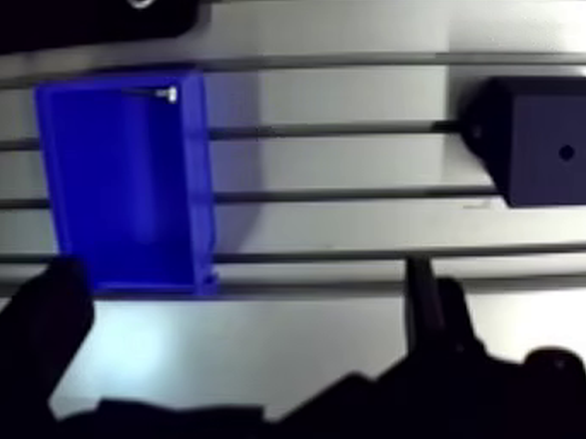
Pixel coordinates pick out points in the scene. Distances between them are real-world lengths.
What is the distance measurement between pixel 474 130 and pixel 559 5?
0.111 metres

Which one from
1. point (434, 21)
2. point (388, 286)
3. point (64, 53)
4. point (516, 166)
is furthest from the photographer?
point (388, 286)

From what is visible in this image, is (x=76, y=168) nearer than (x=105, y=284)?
Yes

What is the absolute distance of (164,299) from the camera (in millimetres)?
521

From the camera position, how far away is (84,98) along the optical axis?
44.1 cm

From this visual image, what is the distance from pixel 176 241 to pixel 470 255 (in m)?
0.230

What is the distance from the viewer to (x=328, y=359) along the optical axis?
0.528 meters

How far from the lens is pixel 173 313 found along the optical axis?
524 mm

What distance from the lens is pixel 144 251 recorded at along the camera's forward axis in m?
0.506

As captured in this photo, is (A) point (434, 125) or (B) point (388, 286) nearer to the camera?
(A) point (434, 125)

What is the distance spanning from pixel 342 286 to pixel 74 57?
0.894ft

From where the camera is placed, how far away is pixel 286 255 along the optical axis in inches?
20.24

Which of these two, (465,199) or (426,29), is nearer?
(426,29)

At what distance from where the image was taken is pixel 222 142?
47.9cm

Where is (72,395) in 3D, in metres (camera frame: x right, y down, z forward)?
(-0.207, 0.163, 0.569)

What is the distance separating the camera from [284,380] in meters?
0.540

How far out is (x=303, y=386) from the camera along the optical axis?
54.2 cm

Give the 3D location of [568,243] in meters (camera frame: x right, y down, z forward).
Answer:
(0.219, 0.020, 0.493)

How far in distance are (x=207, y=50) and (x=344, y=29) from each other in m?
0.098

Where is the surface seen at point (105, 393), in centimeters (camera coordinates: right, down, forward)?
(-17.2, 15.7, 56.3)

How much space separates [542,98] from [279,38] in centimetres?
18.4

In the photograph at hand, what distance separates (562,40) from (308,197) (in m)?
0.222

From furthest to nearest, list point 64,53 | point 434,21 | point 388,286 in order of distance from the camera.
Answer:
point 388,286
point 64,53
point 434,21
